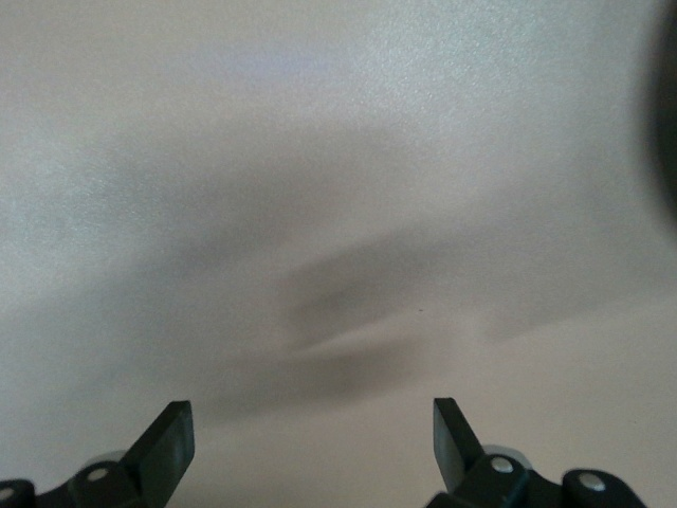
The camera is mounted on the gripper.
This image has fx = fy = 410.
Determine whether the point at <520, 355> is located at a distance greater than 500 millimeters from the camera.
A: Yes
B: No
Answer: B
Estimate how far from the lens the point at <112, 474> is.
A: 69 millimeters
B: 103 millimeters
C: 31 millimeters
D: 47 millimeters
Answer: B
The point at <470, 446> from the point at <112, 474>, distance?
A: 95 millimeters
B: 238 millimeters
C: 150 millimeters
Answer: A
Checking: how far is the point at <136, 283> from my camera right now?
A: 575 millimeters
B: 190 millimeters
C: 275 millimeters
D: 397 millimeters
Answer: B
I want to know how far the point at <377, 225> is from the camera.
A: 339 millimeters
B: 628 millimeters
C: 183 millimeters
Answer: C
